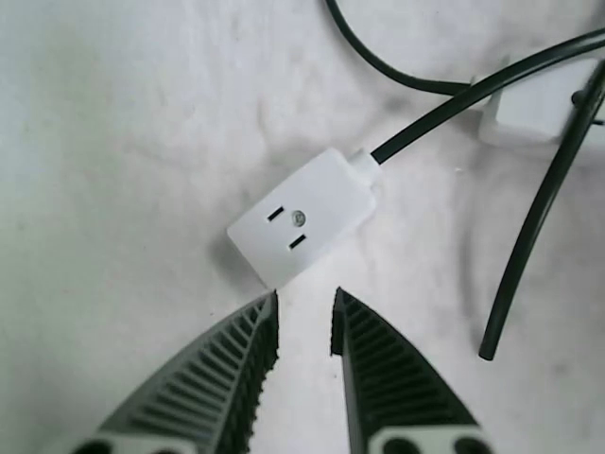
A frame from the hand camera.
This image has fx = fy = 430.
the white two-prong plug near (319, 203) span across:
2cm
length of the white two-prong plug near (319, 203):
5cm
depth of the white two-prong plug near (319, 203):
13cm
